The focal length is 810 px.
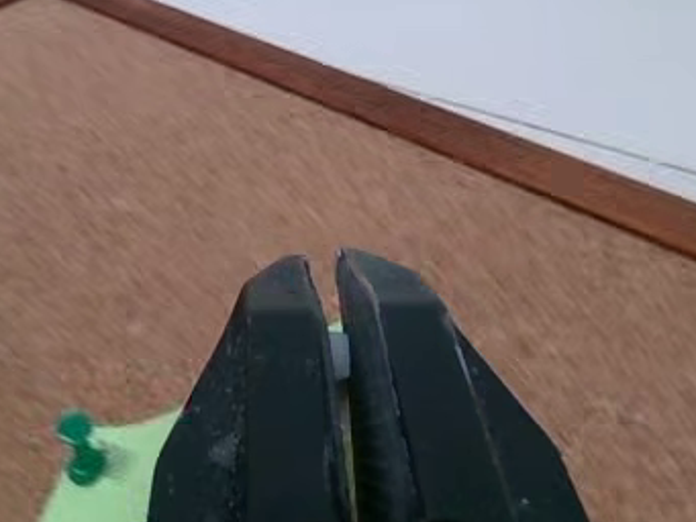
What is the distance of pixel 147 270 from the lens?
19.0 cm

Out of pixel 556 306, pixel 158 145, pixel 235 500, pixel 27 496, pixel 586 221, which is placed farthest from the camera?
pixel 158 145

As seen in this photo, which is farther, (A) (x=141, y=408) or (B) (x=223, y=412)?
(A) (x=141, y=408)

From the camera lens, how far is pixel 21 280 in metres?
0.19

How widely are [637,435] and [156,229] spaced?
117mm

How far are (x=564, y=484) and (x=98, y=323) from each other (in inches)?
5.22

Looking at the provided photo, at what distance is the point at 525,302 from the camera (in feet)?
0.60

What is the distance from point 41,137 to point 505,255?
138 millimetres

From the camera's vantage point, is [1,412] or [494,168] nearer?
[1,412]

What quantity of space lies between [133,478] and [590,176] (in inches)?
5.30

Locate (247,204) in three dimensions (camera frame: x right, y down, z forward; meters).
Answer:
(-0.026, -0.015, 0.208)

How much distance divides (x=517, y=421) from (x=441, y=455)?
1.0 cm

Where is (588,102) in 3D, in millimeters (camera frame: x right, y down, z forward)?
(77, -51, 266)

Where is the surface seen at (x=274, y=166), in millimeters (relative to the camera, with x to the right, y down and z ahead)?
(-20, -26, 221)

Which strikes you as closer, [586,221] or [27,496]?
[27,496]

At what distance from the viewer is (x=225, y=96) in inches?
9.78

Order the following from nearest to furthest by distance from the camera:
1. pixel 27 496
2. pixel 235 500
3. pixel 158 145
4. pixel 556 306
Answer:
pixel 235 500, pixel 27 496, pixel 556 306, pixel 158 145

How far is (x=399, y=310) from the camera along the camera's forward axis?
82 millimetres

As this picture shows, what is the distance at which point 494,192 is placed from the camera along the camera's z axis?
0.21 m

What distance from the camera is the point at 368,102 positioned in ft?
0.79

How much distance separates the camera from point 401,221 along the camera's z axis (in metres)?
0.20

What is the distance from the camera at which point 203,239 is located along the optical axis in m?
0.20
